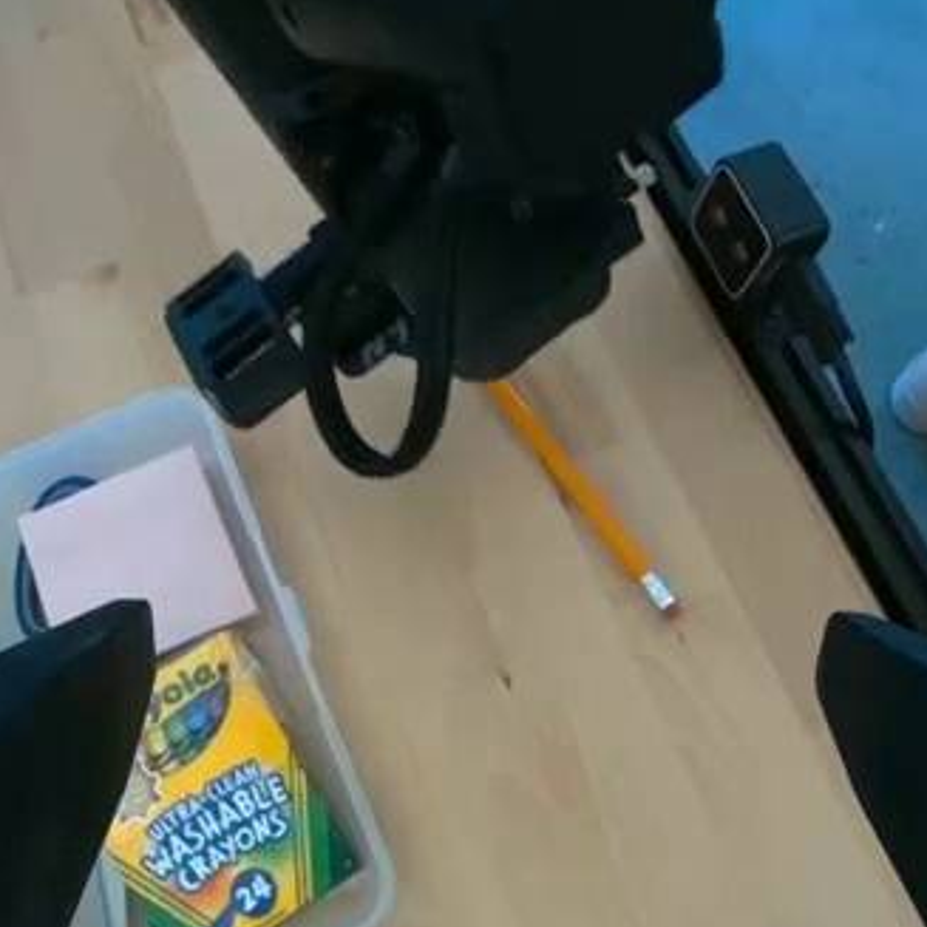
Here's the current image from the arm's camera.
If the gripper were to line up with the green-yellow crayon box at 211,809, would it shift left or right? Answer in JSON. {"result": "left"}
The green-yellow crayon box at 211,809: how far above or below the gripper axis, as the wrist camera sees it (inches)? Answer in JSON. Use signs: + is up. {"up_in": -6.1}
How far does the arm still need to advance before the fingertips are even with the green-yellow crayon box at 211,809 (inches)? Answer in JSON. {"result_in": 6.4}
